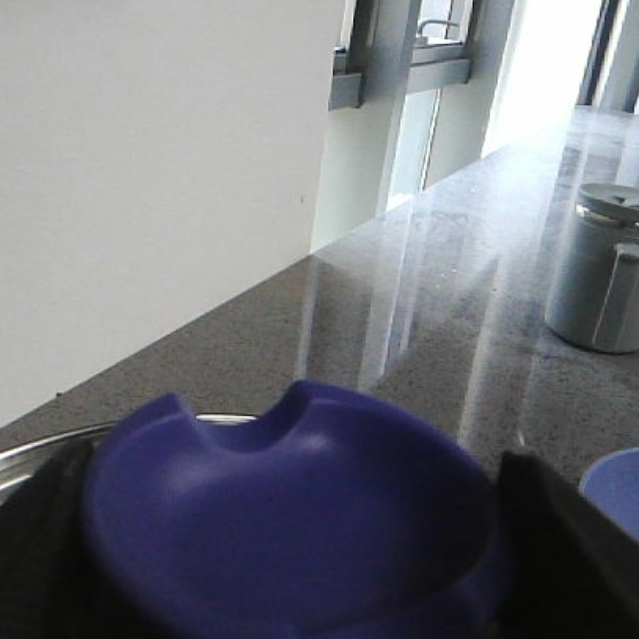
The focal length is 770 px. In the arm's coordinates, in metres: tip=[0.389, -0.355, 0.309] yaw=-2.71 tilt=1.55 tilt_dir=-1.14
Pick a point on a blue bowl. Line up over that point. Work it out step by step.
Blue bowl: at (319, 540)
Where the gripper would land: (301, 500)
Offset right in the image ≈ 0.001 m
Offset up in the image ≈ -0.014 m
Image right, in the arm's axes = (cos(yaw), sin(yaw)) = (cos(-2.71), sin(-2.71)) = (-0.908, -0.418)
Image up, in the arm's axes = (-sin(yaw), cos(yaw)) = (0.418, -0.908)
Move = offset right × image right + offset up × image up = 0.001 × (-0.908, -0.418) + (-0.014) × (0.418, -0.908) = (-0.007, 0.012) m
New position = tip + move = (0.389, -0.355) + (-0.007, 0.012) = (0.382, -0.343) m
Distance to move = √((-0.007)² + 0.012²) = 0.014 m
Lined up before the move (within 0.02 m)? 0.014 < 0.02, so yes
